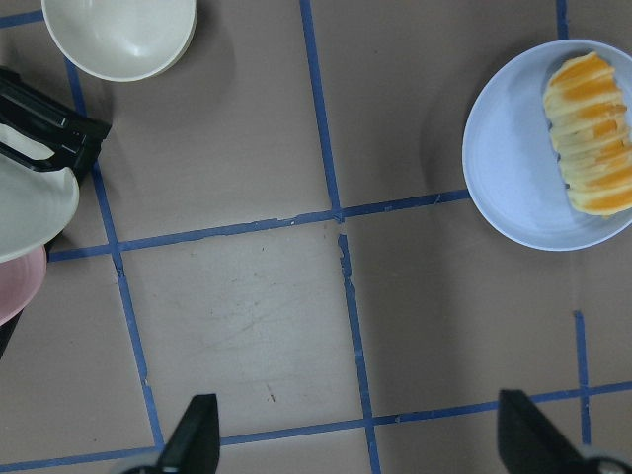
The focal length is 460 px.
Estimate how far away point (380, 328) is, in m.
0.50
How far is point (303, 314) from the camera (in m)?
0.50
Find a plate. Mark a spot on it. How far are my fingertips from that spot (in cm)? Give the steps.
Where the fingertips would meet: pixel (354, 402), depth ≈ 16.0 cm
Plate: pixel (516, 187), depth ≈ 46.8 cm
Forward = object depth - fingertip depth = 46.8 - 16.0 = 30.8 cm
Right of the fingertips ≈ 18.9 cm
Down from the fingertips ≈ -10.9 cm
Distance = √(forward² + right² + down²) = √(30.8² + 18.9² + (-10.9)²) = 37.7 cm
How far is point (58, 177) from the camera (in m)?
0.44
